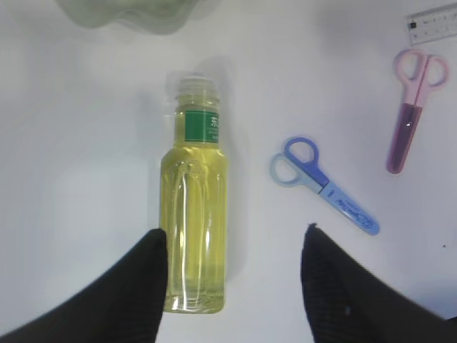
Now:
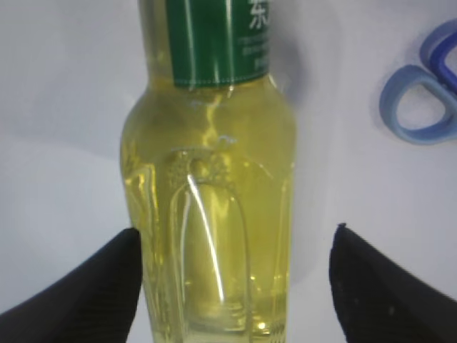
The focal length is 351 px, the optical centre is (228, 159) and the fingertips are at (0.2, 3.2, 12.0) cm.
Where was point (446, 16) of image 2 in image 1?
[289, 134]
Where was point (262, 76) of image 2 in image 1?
[215, 142]
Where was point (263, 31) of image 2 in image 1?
[216, 128]
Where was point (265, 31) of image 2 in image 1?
[216, 128]
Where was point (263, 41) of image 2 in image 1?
[215, 131]
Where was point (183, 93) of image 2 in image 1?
[187, 144]
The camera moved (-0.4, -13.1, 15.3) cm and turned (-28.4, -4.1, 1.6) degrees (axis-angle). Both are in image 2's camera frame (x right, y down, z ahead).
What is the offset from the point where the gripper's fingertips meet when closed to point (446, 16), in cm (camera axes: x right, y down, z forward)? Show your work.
Same point in image 1: (289, 134)
Lens distortion: small
Corrected for the turn = (289, 134) rotated by (28.4, 4.1, -1.6) degrees = (326, -69)
Parallax in x = 326 − 446 = -120 px
Pixels from centre = 326 − 228 = 98 px
Depth = (focal length × move right − pixels from centre × move ahead) ÷ parallax = (351 × (-0.4) − 98 × 15.3) ÷ (-120) = (-140.4 − 1499.4) ÷ (-120) = -1639.8 ÷ (-120) = 13.7 cm
Right of the camera = (x − centre x) × depth ÷ focal length = (446 − 228) × 13.7 ÷ 351 = 8.5 cm
Down from the camera = (y − centre y) × depth ÷ focal length = (16 − 159) × 13.7 ÷ 351 = -5.6 cm
From the fingertips = (right, down, depth) − fingertips = (8.5, -5.6, 13.7) − (0.2, 3.2, 12.0) = (8.3, -8.8, 1.7) cm
Between the fingers? no
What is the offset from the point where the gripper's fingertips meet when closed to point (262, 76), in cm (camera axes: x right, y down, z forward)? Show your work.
Same point in image 1: (215, 142)
Lens distortion: small
Corrected for the turn = (215, 142) rotated by (28.4, 4.1, -1.6) degrees = (237, -53)
Parallax in y = -53 − 76 = -129 px
Pixels from centre = -53 − 159 = -212 px
Depth = (focal length × move down − pixels from centre × move ahead) ÷ parallax = (351 × (-13.1) − (-212) × 15.3) ÷ (-129) = (-4598.1 − (-3243.6)) ÷ (-129) = -1354.5 ÷ (-129) = 10.5 cm
Right of the camera = (x − centre x) × depth ÷ focal length = (262 − 228) × 10.5 ÷ 351 = 1.0 cm
Down from the camera = (y − centre y) × depth ÷ focal length = (76 − 159) × 10.5 ÷ 351 = -2.5 cm
From the fingertips = (right, down, depth) − fingertips = (1.0, -2.5, 10.5) − (0.2, 3.2, 12.0) = (0.8, -5.7, -1.5) cm
Between the fingers? no
